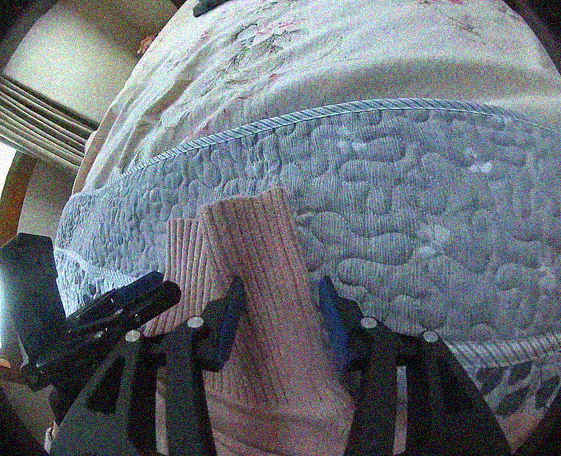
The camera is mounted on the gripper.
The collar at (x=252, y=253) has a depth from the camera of 13.4 cm.
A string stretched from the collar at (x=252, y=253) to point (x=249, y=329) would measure 4.8 cm.
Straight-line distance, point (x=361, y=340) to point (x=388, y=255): 5.7 cm.
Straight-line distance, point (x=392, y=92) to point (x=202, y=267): 20.5 cm.
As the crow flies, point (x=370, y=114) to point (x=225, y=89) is 16.3 cm.
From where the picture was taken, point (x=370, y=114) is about 12.9 cm away.
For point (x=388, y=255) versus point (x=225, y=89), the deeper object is point (x=225, y=89).
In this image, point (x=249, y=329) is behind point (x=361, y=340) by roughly 5.1 cm.
